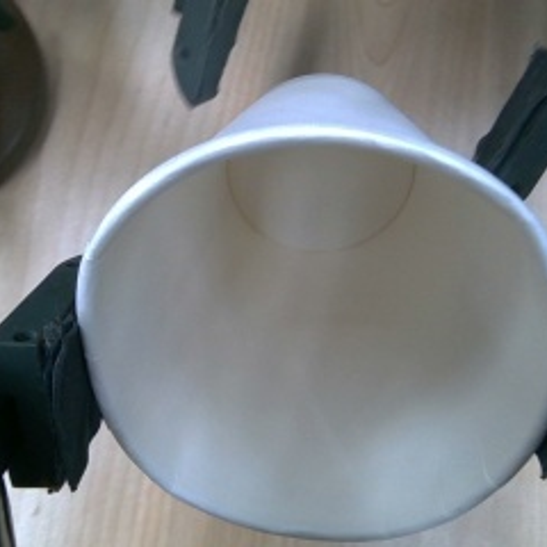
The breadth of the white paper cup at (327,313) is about 66 mm.
